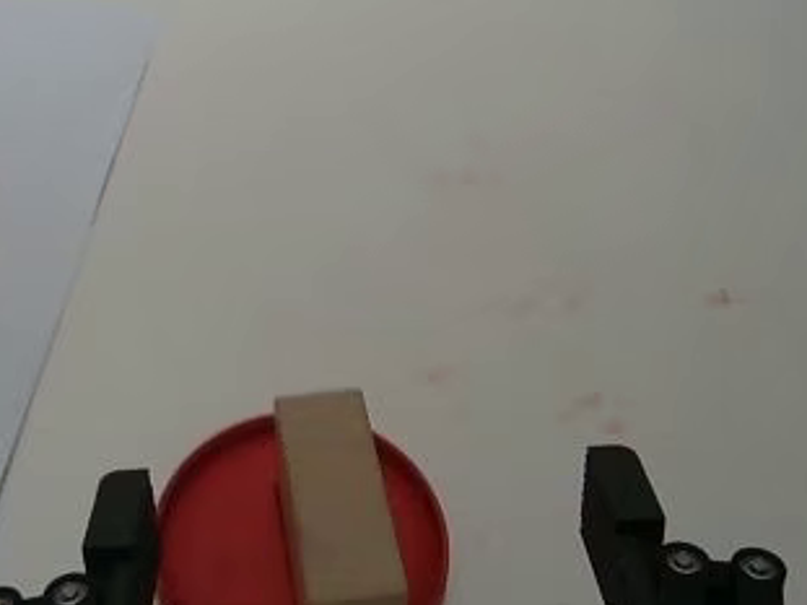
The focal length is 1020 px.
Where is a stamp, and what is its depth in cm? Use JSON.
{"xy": [338, 528], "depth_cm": 20.5}
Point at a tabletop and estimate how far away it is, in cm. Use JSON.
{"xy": [504, 227], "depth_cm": 31.5}
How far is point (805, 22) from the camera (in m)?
0.403
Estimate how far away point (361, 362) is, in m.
0.279
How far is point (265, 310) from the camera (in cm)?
28.7
